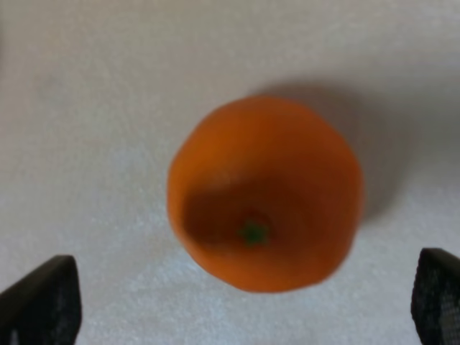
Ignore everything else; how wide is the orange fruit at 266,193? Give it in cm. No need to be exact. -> roughly 7cm
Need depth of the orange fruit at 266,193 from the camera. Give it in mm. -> 138mm.
